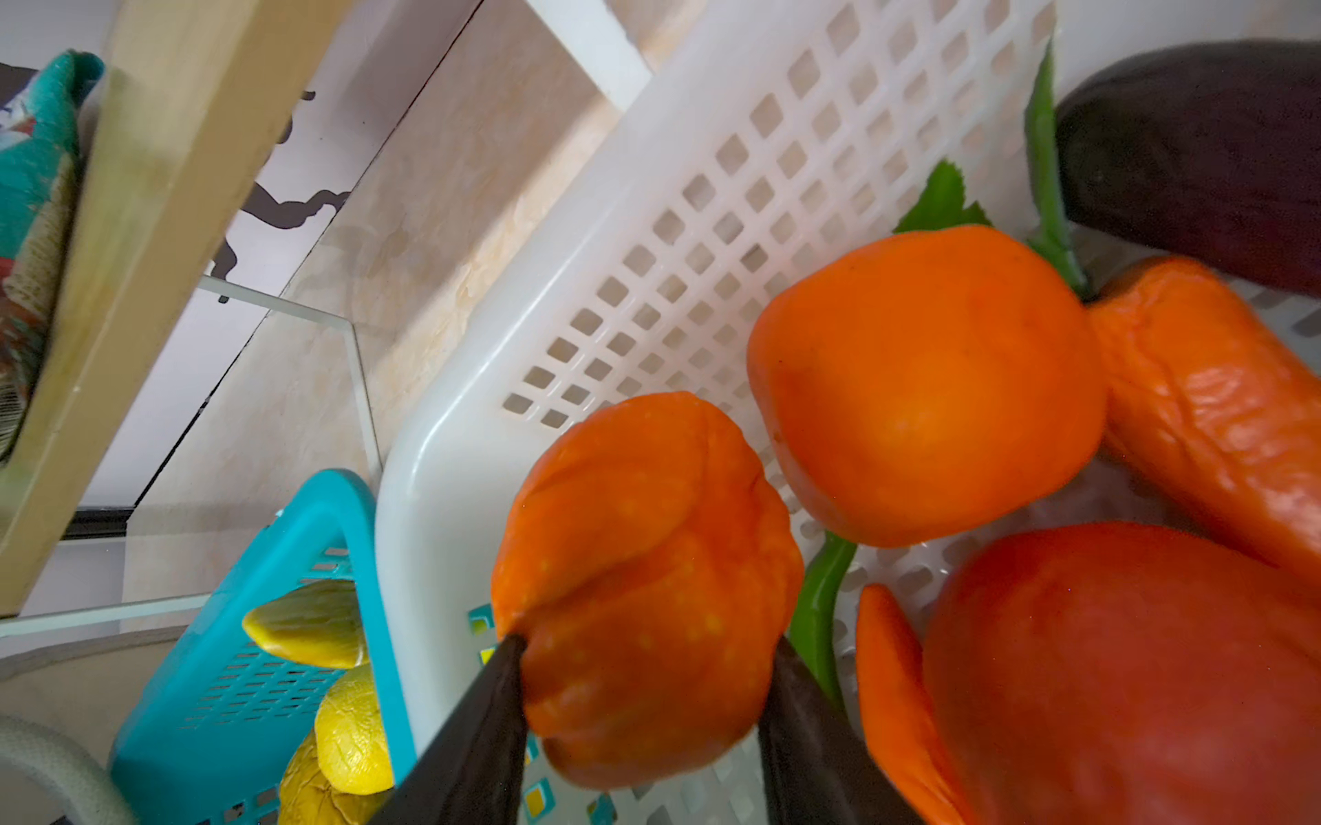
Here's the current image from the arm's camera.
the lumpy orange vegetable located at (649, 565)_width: 5.9 centimeters
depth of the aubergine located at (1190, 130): 9.5 centimeters
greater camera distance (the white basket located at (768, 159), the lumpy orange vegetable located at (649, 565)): the white basket
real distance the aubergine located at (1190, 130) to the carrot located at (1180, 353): 4.3 centimeters
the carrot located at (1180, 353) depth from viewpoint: 9.8 centimeters
